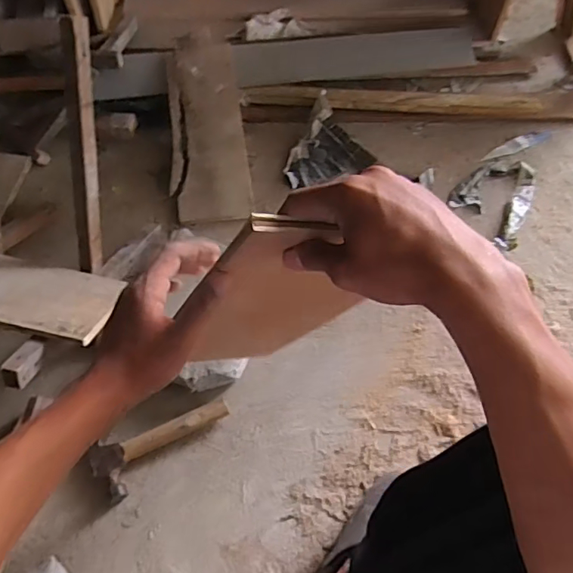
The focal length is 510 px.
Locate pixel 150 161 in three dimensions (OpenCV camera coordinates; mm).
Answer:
(-287, -264, 1082)

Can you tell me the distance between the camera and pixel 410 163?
1.11 metres

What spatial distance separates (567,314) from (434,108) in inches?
20.45

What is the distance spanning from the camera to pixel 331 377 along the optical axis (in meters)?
0.85

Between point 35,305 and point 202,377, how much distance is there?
260mm

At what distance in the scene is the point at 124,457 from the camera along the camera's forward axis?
766 millimetres

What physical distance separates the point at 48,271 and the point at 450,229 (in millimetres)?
667

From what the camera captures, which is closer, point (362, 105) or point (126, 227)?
point (126, 227)

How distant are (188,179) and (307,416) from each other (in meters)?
0.52

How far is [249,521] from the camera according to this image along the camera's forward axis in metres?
0.75

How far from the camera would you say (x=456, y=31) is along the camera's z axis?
124.6 centimetres

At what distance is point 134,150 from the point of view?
109.7cm

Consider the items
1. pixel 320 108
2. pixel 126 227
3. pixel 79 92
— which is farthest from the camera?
pixel 320 108

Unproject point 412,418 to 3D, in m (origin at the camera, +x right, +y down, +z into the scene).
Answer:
(0.204, 0.214, 0.831)

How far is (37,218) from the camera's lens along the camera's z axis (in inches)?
38.06

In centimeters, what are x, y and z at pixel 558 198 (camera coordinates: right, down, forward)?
(56.2, -18.2, 105.9)

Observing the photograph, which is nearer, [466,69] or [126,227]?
[126,227]

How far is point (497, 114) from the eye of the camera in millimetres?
1111

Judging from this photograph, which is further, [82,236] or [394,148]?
[394,148]

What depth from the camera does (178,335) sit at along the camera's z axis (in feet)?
1.25

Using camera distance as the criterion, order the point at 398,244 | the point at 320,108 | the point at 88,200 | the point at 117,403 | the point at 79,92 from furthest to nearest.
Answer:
1. the point at 320,108
2. the point at 88,200
3. the point at 79,92
4. the point at 117,403
5. the point at 398,244

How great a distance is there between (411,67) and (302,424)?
0.87 meters

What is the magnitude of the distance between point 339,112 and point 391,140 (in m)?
0.13
